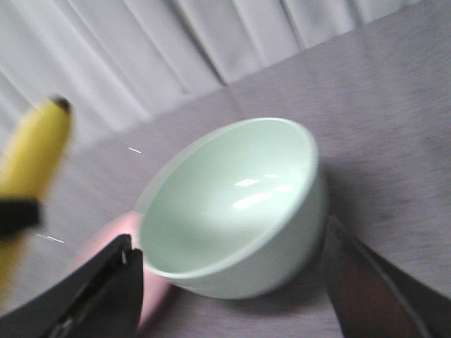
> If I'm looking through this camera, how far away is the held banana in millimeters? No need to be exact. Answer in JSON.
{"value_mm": 258}
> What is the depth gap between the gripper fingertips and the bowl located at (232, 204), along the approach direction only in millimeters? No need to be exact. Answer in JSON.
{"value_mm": 280}
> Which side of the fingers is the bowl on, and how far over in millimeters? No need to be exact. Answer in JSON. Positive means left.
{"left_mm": -6}
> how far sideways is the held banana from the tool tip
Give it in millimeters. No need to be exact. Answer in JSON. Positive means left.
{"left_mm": 145}
